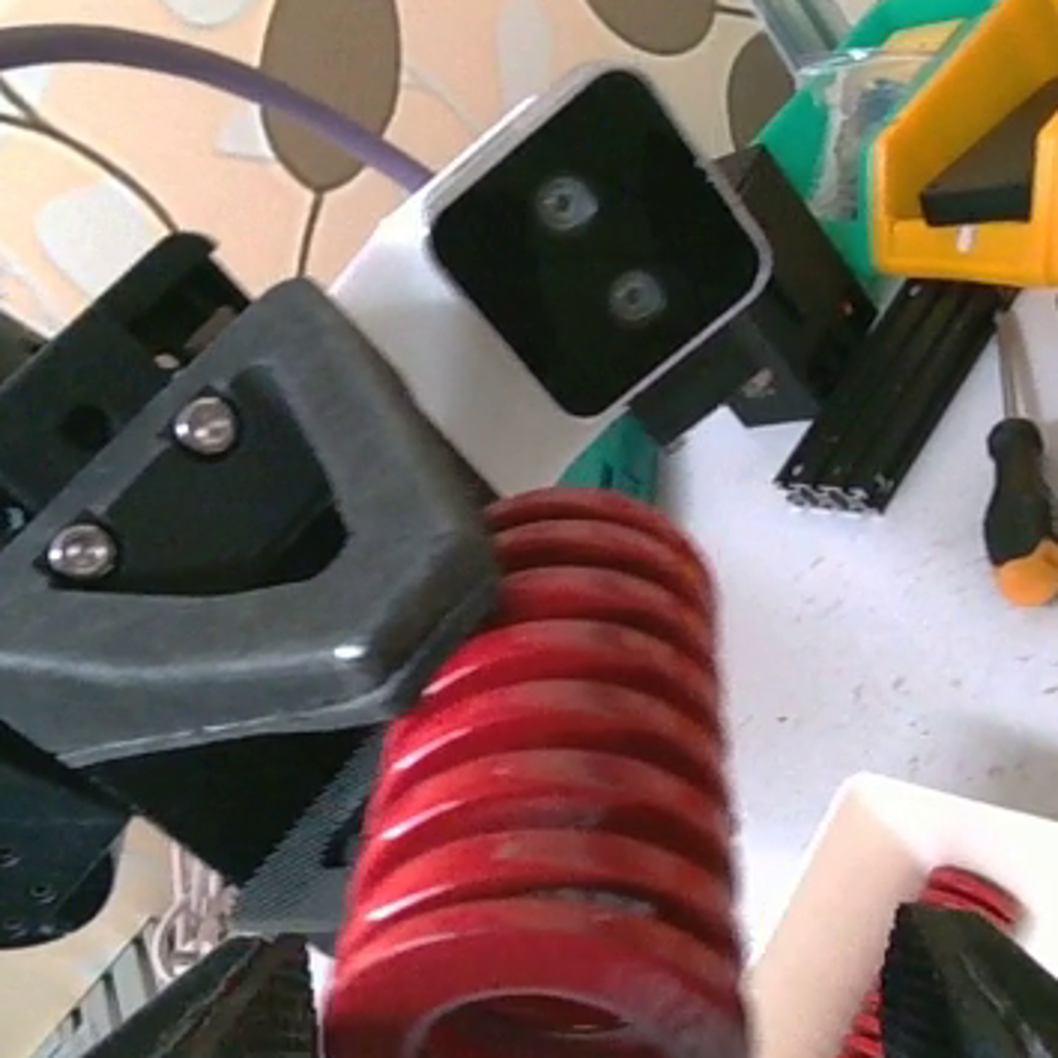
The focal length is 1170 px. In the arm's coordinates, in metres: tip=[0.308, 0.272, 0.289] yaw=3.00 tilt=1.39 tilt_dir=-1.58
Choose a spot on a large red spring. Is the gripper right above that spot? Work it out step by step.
Large red spring: at (458, 993)
Spot straight below the gripper: (576, 978)
Error right in the picture ≈ 0.005 m (measured parallel to the ground, though from here the point appears left of the landing spot)
Error up in the picture ≈ -0.011 m
Picture right, in the arm's axes = (cos(yaw), sin(yaw)) = (cos(3.00), sin(3.00)) = (-0.990, 0.141)
Picture up, in the arm's axes = (-sin(yaw), cos(yaw)) = (-0.141, -0.990)
Move = error right × picture right + error up × picture up = 0.005 × (-0.990, 0.141) + (-0.011) × (-0.141, -0.990) = (-0.003, 0.012) m
New position = tip + move = (0.308, 0.272) + (-0.003, 0.012) = (0.305, 0.284) m
Length of the move = √((-0.003)² + 0.012²) = 0.012 m
Lined up (within 0.02 m)? 0.012 < 0.02, so yes
